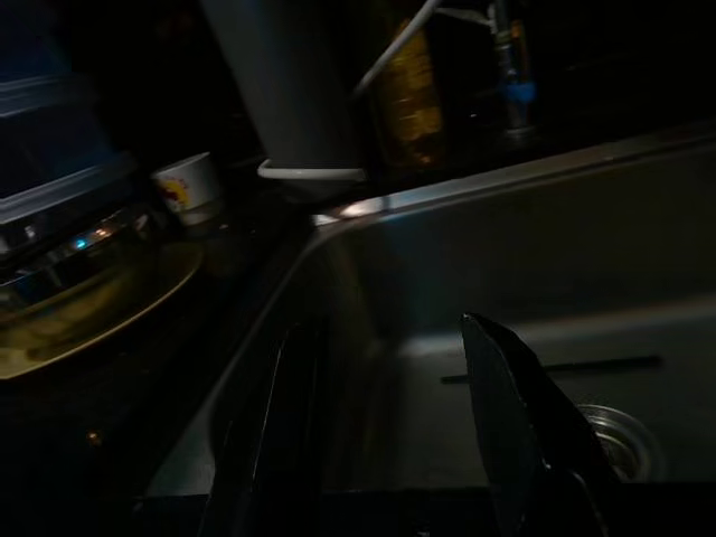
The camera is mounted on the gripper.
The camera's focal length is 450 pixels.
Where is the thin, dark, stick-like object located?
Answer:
The thin, dark, stick-like object is lying in the metal sink.
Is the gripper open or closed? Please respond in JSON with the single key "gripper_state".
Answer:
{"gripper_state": "open"}
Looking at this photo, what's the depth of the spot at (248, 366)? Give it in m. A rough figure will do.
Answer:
0.34
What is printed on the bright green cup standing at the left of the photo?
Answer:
The cup is white rather than green, and it bears a red and yellow design.
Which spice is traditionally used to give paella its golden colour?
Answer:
Saffron
